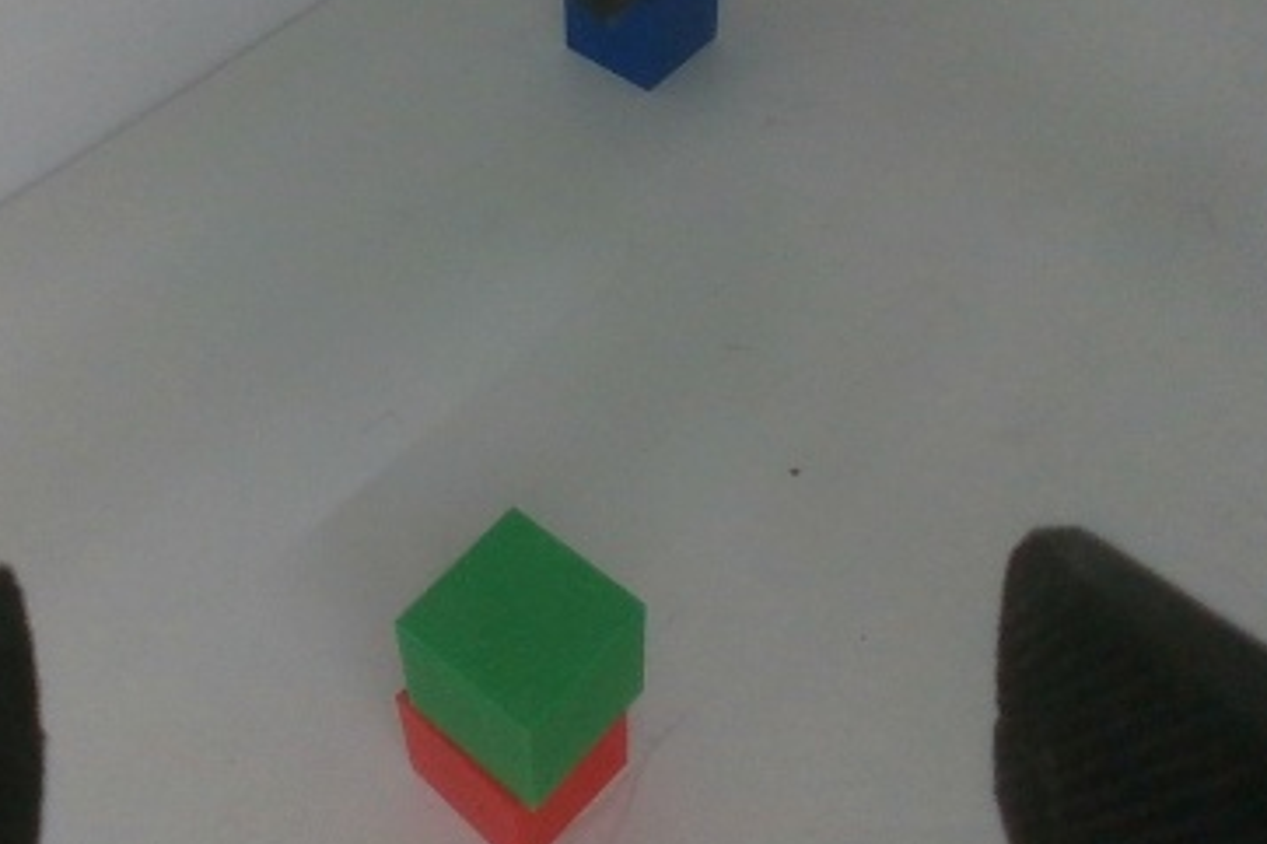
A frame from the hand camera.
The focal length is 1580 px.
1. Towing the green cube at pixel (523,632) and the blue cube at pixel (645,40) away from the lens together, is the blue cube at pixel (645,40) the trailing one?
No
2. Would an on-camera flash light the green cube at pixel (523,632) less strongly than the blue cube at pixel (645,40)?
No
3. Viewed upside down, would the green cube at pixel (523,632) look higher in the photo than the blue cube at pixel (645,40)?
Yes
